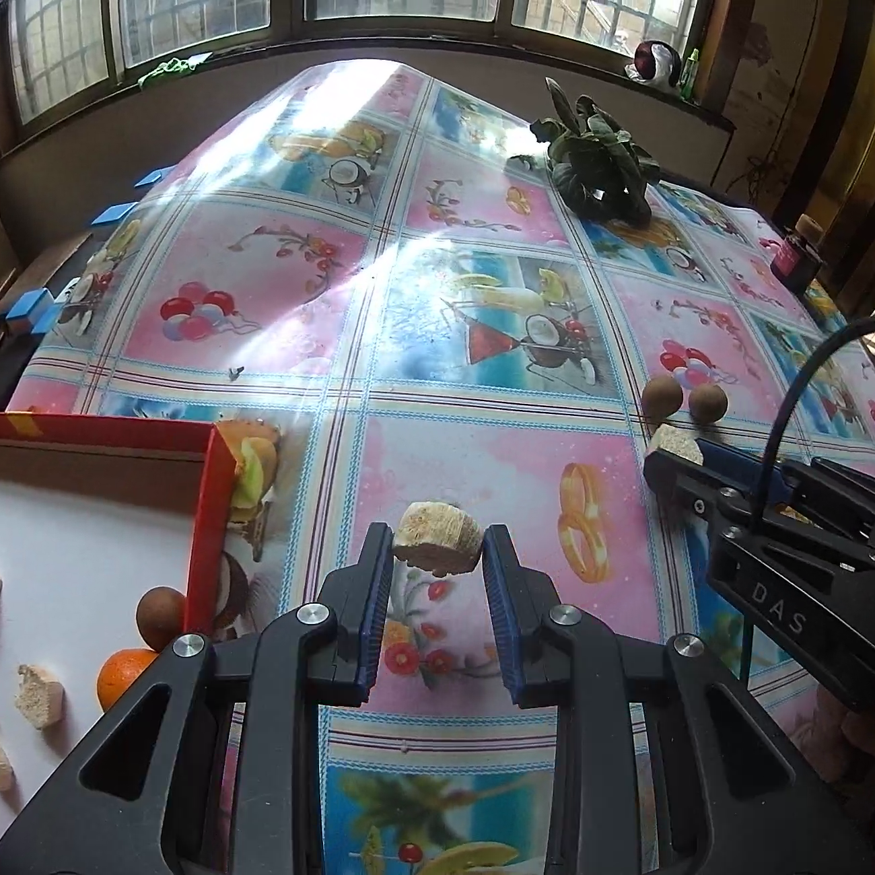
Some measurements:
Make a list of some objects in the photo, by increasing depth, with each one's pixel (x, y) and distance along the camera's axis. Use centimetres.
brown round nut: [159, 612], 10.4 cm
brown round nut: [662, 394], 18.6 cm
brown round nut: [708, 403], 18.8 cm

